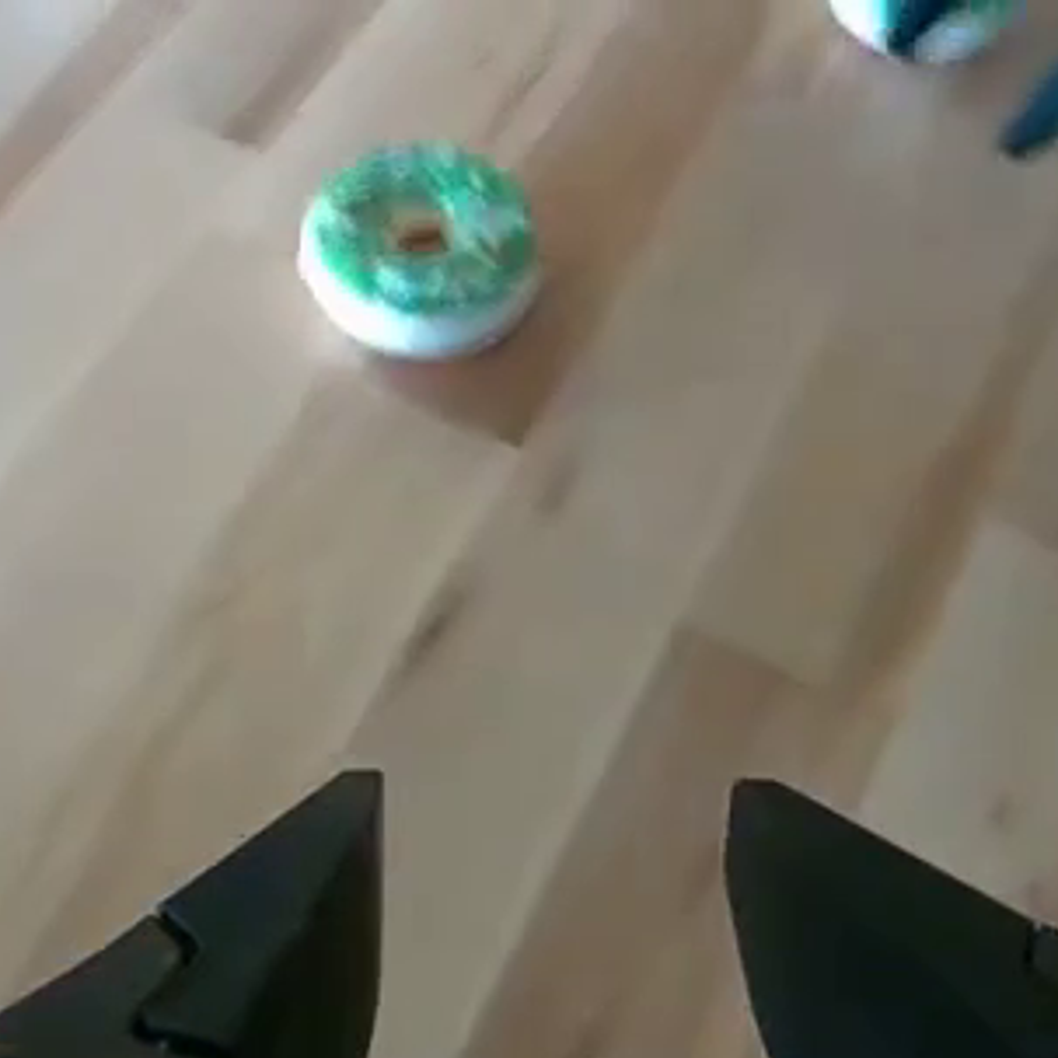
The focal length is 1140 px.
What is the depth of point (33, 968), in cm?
19.5
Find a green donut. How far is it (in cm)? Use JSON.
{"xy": [417, 221], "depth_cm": 23.6}
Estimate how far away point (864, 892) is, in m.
0.081
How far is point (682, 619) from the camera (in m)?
0.221
